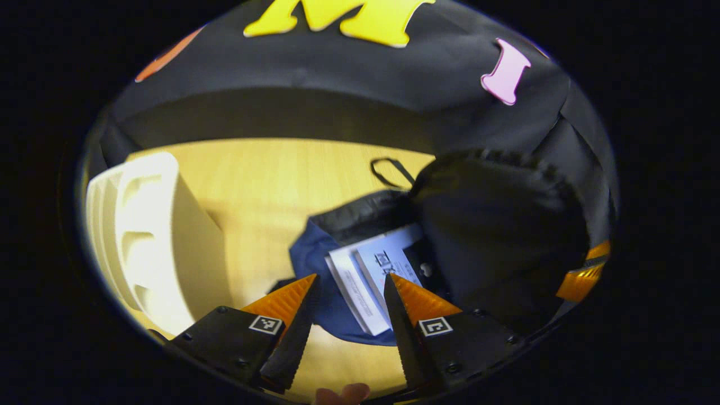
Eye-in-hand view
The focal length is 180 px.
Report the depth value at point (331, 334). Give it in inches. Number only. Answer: 8.0
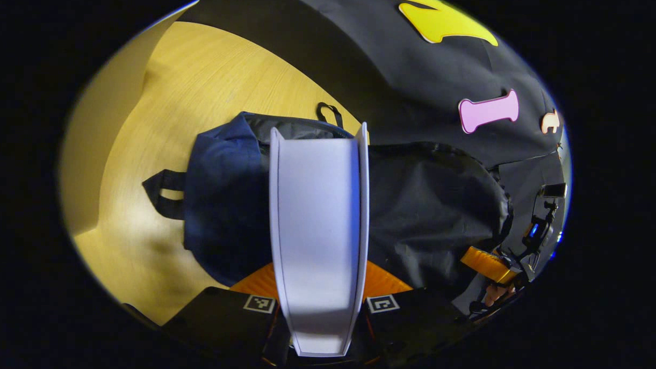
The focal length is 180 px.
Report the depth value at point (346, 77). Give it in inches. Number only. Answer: 14.4
